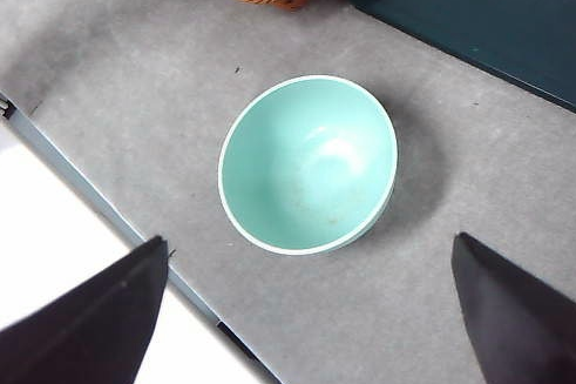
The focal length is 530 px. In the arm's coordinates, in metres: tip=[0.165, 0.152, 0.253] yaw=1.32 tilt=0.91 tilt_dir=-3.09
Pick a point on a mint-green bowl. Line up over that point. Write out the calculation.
Mint-green bowl: at (309, 153)
Where the gripper would land: (448, 348)
Offset right in the image ≈ -0.084 m
Offset up in the image ≈ 0.133 m
Image right, in the arm's axes = (cos(yaw), sin(yaw)) = (cos(1.32), sin(1.32)) = (0.248, 0.969)
Image up, in the arm's axes = (-sin(yaw), cos(yaw)) = (-0.969, 0.248)
Move = offset right × image right + offset up × image up = -0.084 × (0.248, 0.969) + 0.133 × (-0.969, 0.248) = (-0.150, -0.048) m
Goal = tip + move = (0.165, 0.152) + (-0.150, -0.048) = (0.015, 0.104) m
Distance to move = √((-0.150)² + (-0.048)²) = 0.157 m
Lined up already (within 0.02 m)? 0.157 ≥ 0.02, so no
